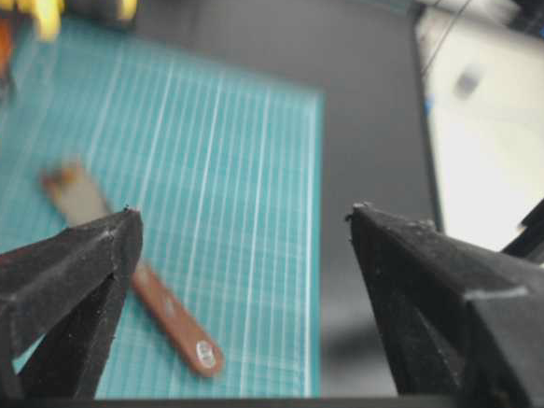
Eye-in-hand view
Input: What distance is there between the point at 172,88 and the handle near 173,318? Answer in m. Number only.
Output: 0.246
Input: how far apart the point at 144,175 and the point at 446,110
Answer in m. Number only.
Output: 1.876
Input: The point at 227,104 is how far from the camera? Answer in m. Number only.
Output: 0.594
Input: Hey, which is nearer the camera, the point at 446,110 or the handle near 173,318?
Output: handle near 173,318
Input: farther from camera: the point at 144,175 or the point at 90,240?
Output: point at 144,175
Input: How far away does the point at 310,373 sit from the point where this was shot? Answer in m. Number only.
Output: 0.456
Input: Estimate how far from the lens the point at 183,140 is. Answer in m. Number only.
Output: 0.551
